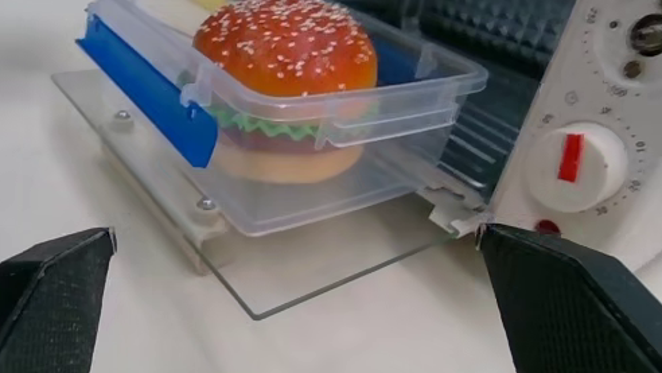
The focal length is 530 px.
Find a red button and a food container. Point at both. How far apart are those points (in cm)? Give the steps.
Red button: pixel (572, 151), depth ≈ 22.5 cm
Food container: pixel (183, 98), depth ≈ 22.3 cm
Gap across the image ≈ 16.7 cm
Depth gap = 22.5 - 22.3 = 0.2 cm
Total distance = √(gap across the image² + depth gap²) = √(16.7² + 0.2²) = 16.7 cm
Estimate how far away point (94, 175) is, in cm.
32.1
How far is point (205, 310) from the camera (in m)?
0.24
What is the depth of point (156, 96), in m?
0.24
